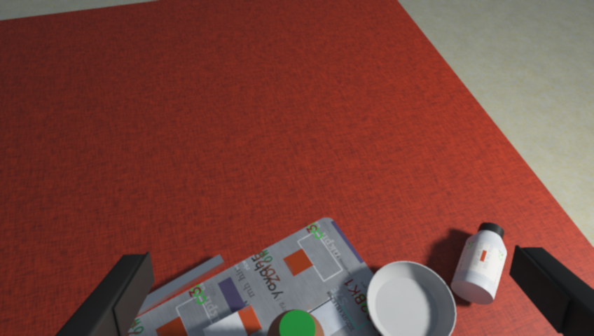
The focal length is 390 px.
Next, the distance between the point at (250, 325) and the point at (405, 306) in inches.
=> 7.2 inches
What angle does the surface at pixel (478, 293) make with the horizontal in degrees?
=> 90°
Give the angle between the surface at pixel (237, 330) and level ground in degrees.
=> 0°
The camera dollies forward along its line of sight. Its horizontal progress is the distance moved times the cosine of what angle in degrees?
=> 54°
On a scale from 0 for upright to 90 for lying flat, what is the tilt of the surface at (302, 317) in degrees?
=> 90°
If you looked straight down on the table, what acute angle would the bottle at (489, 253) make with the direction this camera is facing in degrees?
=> 27°
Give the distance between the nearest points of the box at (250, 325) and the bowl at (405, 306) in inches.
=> 4.7 inches
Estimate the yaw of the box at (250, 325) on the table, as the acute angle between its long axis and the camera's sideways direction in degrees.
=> 28°
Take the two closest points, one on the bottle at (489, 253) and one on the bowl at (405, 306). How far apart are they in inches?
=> 0.4 inches
